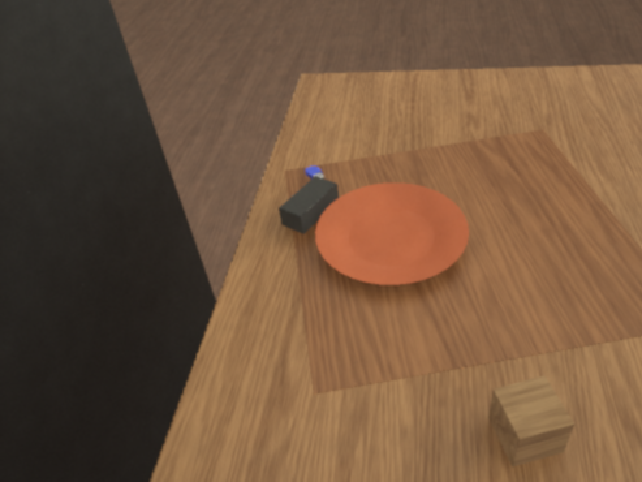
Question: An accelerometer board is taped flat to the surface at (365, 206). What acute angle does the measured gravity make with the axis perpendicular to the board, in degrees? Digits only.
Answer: 20

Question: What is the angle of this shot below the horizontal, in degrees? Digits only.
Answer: 42

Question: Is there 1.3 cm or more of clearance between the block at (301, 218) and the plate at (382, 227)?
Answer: Nope.

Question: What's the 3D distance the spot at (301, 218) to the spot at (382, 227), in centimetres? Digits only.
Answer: 9.7

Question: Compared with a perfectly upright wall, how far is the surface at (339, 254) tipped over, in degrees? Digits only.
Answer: 75

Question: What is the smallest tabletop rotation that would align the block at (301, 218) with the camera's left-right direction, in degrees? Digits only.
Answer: 53

